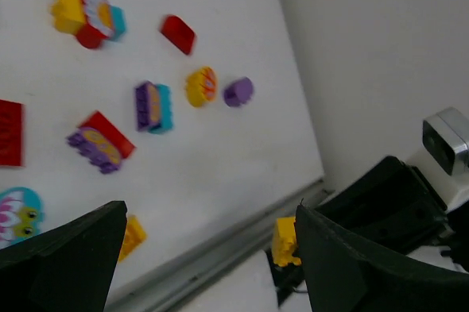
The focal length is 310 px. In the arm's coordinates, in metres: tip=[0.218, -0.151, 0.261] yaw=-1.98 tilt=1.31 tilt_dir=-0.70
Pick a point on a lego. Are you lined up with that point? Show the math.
Lego: pixel (2, 124)
Where the gripper would land if lowered straight down: (33, 240)
Gap right in the image ≈ -0.053 m
Gap up in the image ≈ 0.101 m
Image right, in the arm's axes = (cos(yaw), sin(yaw)) = (cos(-1.98), sin(-1.98)) = (-0.398, -0.917)
Image up, in the arm's axes = (-sin(yaw), cos(yaw)) = (0.917, -0.398)
Move = gap right × image right + gap up × image up = -0.053 × (-0.398, -0.917) + 0.101 × (0.917, -0.398) = (0.114, 0.008) m
New position = tip + move = (0.218, -0.151) + (0.114, 0.008) = (0.332, -0.143) m
Length of the move = √(0.114² + 0.008²) = 0.114 m
Lined up (within 0.02 m)? 0.114 ≥ 0.02, so no
